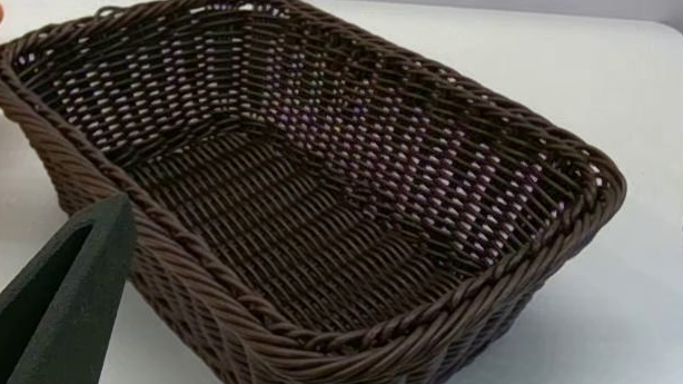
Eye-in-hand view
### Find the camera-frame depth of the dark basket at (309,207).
Roughly 16.0 inches.

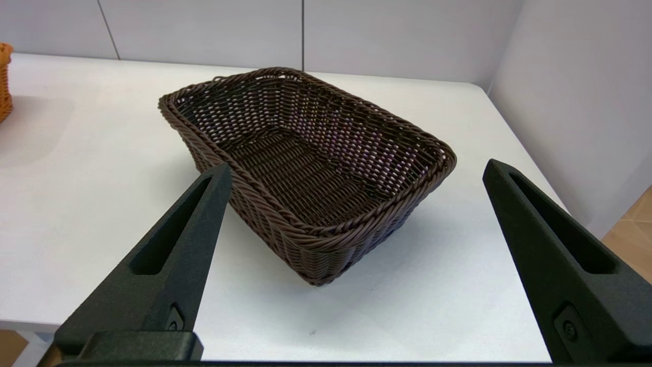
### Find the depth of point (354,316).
Roughly 10.4 inches.

